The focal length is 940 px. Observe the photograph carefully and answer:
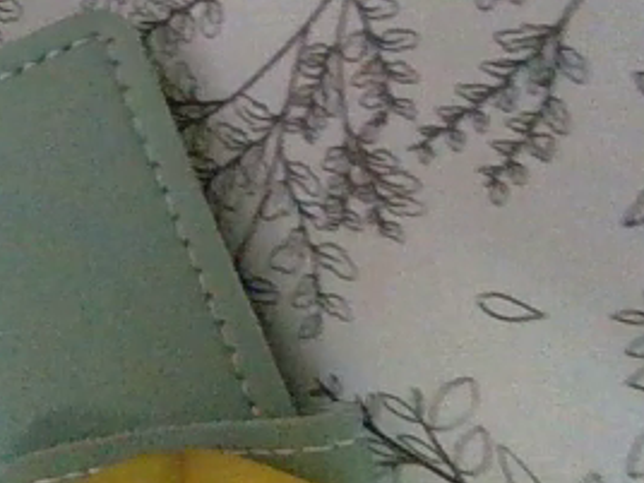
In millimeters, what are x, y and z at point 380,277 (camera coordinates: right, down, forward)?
(6, 3, 98)

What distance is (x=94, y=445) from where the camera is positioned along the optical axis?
95mm

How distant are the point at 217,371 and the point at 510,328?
0.03 meters

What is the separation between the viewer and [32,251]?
9.7cm

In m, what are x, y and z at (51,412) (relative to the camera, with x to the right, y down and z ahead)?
(-0.029, 0.018, 0.098)

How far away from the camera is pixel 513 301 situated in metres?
0.09

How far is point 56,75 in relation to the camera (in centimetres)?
9.6

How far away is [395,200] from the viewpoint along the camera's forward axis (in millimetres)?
95

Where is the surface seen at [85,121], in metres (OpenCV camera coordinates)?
(-0.025, -0.013, 0.096)

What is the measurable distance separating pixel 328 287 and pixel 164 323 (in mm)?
17

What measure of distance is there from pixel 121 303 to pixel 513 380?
0.129 feet

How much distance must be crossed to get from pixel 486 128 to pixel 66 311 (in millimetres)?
46

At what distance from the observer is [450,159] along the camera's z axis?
0.303 ft

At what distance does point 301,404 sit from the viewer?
0.10m

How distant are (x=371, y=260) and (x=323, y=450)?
19mm

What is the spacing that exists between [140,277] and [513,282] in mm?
37

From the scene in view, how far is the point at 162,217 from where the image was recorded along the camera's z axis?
96mm

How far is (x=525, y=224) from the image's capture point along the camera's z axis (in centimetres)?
9.1
